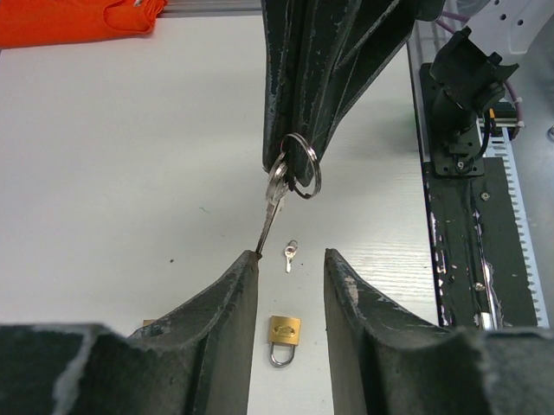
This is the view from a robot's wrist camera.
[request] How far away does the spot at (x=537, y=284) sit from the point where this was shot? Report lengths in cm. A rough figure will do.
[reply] 45 cm.
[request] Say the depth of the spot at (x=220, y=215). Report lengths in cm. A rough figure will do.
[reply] 53 cm.
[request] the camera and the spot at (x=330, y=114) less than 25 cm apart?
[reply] Yes.
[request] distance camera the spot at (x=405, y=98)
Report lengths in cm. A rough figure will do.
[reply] 57 cm.
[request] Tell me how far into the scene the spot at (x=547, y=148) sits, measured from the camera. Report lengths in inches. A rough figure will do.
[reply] 20 in.
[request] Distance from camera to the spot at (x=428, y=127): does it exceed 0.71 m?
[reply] No.
